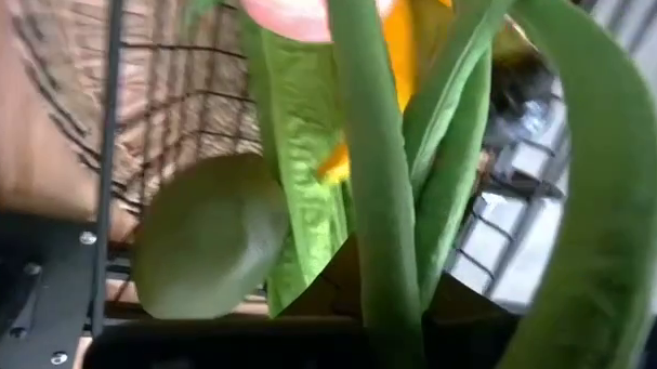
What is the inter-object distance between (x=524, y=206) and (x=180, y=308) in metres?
0.38

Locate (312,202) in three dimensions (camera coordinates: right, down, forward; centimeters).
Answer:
(-0.8, 0.9, 17.6)

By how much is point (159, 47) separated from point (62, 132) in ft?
0.28

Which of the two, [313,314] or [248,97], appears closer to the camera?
[313,314]

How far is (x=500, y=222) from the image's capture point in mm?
396

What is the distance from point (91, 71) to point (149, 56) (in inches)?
1.46

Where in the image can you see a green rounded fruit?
[205,244]

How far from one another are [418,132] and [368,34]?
0.02m

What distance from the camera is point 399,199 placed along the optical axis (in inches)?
2.43

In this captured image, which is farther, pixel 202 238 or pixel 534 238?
pixel 534 238

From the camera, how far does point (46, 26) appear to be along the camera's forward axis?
214mm

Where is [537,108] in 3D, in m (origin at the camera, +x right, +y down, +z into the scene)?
(0.152, -0.055, 0.248)

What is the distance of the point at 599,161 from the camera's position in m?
0.06

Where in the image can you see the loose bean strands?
(383, 264)

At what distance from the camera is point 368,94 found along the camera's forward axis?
64mm

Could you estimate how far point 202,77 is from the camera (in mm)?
248

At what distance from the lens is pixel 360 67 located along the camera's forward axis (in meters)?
0.07

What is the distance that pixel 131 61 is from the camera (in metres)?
0.23

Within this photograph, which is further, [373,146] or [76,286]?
[76,286]
